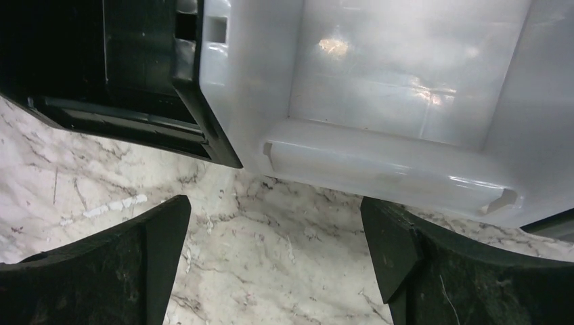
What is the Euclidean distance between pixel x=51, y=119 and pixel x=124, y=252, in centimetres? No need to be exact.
The distance is about 10 cm.
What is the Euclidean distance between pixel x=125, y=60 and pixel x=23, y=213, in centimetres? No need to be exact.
The distance is about 17 cm.
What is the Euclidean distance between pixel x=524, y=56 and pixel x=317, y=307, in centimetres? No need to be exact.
The distance is about 18 cm.
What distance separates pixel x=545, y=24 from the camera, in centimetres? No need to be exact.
Maybe 12 cm.
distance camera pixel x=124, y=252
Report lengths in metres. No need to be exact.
Approximately 0.09 m.
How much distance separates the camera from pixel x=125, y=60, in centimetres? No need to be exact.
Approximately 17 cm.
